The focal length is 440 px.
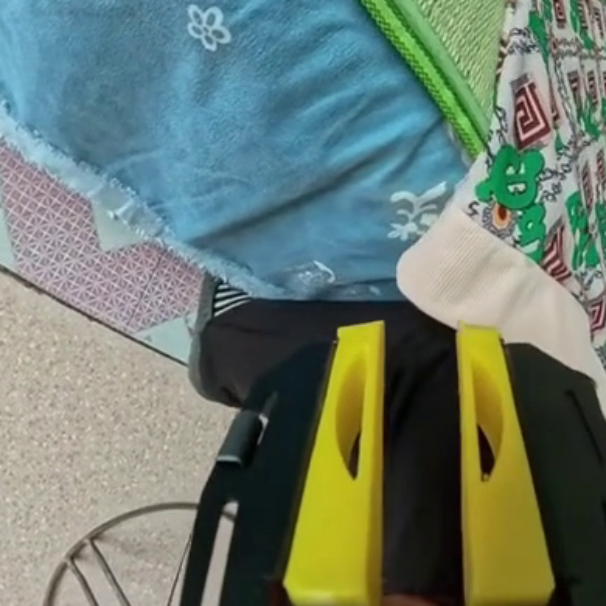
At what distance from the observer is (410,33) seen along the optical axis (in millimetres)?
217

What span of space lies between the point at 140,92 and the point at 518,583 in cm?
35.7

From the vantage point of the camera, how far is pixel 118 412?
82.0cm

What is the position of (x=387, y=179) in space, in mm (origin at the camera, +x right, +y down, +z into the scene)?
(56, -86, 292)

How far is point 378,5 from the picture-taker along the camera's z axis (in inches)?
7.95

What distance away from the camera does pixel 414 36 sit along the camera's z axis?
0.218 m

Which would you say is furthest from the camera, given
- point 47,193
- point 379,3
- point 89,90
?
point 47,193

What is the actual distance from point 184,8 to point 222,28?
0.027 metres

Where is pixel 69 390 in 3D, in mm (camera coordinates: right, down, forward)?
(-443, 149, 763)

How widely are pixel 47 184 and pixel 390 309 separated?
2.155 ft

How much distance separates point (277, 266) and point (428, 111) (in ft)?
0.991

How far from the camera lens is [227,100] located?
0.272m

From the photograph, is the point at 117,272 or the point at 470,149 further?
the point at 117,272

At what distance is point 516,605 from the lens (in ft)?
0.166

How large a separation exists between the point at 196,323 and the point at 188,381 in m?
0.123

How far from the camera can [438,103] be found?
238 millimetres

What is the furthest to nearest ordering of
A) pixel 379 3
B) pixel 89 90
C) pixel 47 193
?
pixel 47 193
pixel 89 90
pixel 379 3

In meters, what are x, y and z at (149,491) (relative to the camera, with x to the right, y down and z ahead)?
(-0.337, 0.378, 0.851)

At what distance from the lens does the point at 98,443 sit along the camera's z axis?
79.3cm

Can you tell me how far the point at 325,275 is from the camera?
46.7 cm

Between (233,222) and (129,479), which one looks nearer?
(233,222)

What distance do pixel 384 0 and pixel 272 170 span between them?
14.1 cm
